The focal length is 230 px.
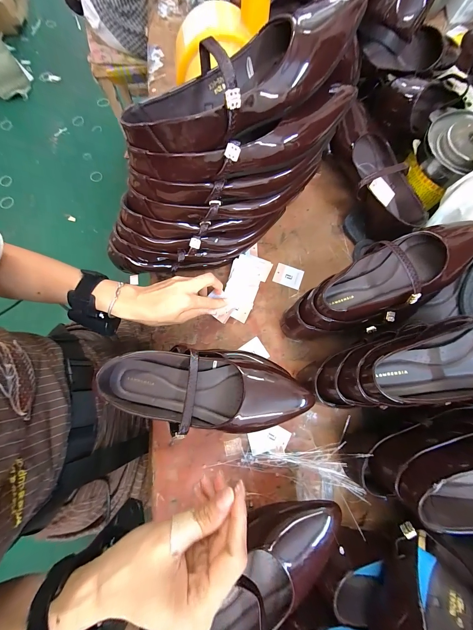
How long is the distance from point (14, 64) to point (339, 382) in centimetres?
223.2

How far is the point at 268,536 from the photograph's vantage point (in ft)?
0.911

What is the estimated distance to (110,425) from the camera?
1.192ft

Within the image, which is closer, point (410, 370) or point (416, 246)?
point (410, 370)

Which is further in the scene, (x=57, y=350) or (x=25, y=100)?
(x=25, y=100)

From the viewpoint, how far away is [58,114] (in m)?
1.378

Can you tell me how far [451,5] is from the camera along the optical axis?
54.9 cm

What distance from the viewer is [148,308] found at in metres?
0.331

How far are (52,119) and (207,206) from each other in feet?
5.953

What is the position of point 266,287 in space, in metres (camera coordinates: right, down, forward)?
(0.055, -0.051, 0.422)

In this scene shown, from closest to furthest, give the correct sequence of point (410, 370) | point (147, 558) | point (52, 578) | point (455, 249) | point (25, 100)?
point (147, 558) → point (52, 578) → point (410, 370) → point (455, 249) → point (25, 100)

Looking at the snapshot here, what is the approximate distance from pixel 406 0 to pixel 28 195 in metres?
1.874

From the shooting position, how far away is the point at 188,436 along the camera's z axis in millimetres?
369

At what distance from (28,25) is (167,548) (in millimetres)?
2993

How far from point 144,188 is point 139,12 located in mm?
884

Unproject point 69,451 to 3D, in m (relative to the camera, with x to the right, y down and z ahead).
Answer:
(-0.217, 0.176, 0.312)

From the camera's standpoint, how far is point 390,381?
0.292 m

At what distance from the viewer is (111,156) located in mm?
1383

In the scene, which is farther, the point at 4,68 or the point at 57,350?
the point at 4,68

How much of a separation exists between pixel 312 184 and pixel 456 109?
0.241 meters

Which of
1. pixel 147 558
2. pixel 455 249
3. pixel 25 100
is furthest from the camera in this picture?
pixel 25 100

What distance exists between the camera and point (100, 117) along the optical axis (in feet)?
4.507

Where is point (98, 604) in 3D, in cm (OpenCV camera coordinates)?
(-9.6, 20.3, 17.2)
